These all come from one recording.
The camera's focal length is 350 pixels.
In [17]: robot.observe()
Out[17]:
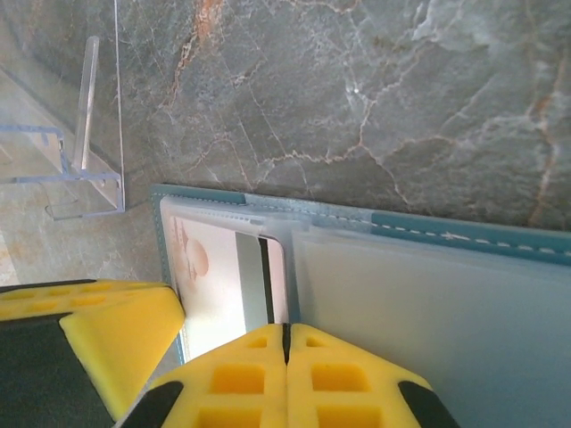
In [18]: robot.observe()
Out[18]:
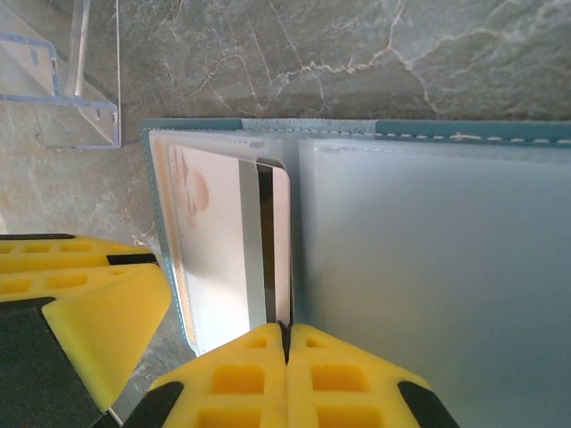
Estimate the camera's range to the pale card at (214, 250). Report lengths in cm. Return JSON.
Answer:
{"estimate_cm": 11.2}
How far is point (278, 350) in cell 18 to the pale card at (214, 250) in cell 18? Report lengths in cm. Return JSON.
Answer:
{"estimate_cm": 4.7}
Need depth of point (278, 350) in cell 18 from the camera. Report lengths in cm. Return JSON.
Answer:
{"estimate_cm": 7.5}
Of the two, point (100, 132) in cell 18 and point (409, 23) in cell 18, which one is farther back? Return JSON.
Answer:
{"estimate": "point (100, 132) in cell 18"}
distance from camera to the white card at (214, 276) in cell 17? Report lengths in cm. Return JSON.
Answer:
{"estimate_cm": 11.1}
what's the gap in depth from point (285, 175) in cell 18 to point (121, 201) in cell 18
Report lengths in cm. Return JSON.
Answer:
{"estimate_cm": 10.1}
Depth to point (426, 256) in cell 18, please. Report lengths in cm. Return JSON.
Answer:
{"estimate_cm": 6.8}
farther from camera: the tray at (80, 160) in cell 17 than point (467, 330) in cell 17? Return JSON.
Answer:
{"estimate": true}
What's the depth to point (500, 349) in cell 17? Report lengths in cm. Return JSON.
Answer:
{"estimate_cm": 6.1}
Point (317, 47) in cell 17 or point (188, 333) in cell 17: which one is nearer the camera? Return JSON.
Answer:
{"estimate": "point (317, 47) in cell 17"}
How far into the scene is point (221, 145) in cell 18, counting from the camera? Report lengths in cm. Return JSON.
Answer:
{"estimate_cm": 9.7}
